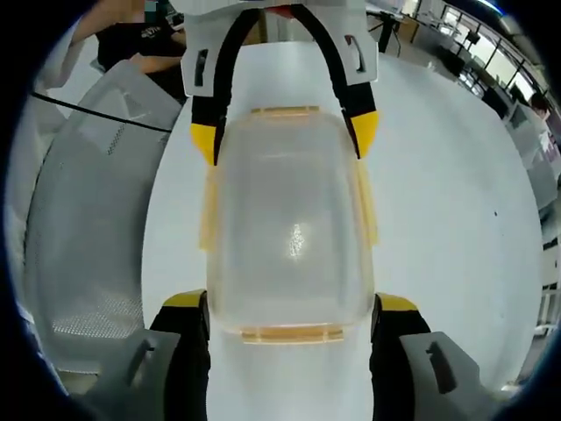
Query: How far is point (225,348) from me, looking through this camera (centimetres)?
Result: around 15.2cm
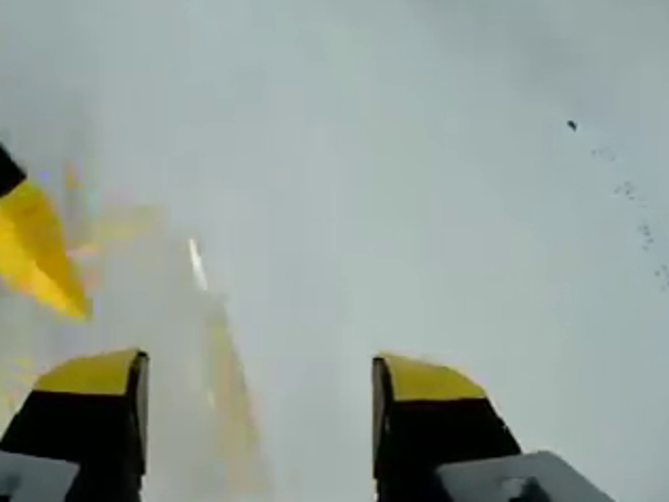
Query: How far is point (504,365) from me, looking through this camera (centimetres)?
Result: around 28.7cm
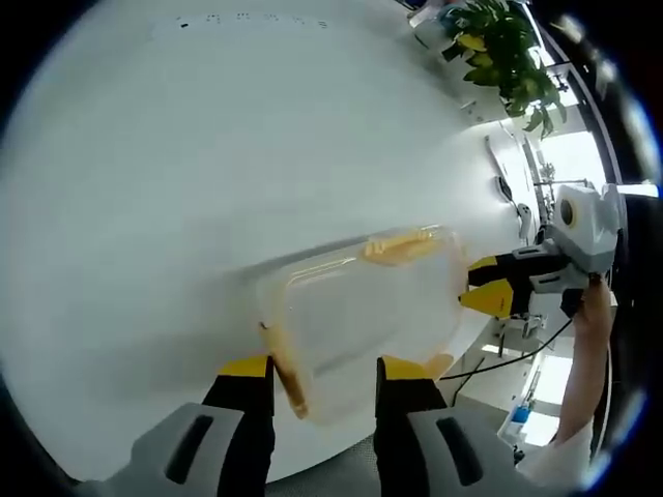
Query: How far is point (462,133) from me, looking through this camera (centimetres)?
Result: around 33.5cm
